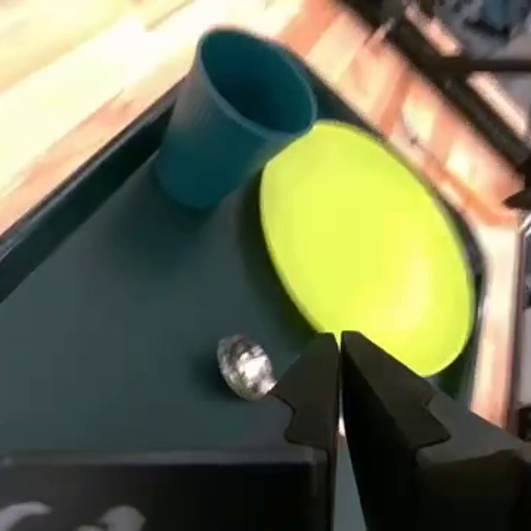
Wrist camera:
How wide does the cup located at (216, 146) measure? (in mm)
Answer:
71
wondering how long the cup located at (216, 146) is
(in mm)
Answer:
119
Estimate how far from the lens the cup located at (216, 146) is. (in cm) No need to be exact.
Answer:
28
